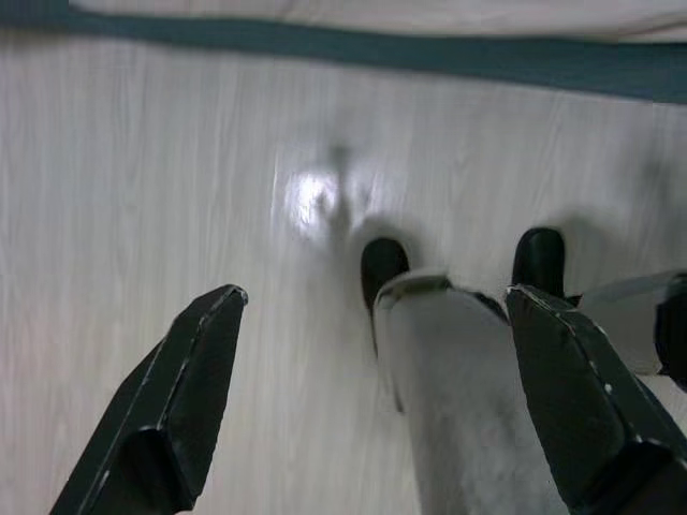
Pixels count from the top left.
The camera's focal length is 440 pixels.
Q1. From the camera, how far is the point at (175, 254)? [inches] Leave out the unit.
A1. 24.2

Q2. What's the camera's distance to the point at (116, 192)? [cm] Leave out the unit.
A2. 60.2

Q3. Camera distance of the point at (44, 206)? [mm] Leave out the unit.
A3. 605

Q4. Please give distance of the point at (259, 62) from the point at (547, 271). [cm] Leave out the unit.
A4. 47.2

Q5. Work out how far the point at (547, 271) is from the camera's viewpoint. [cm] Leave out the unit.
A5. 57.0

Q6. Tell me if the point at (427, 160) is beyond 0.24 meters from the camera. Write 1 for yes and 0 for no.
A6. 1

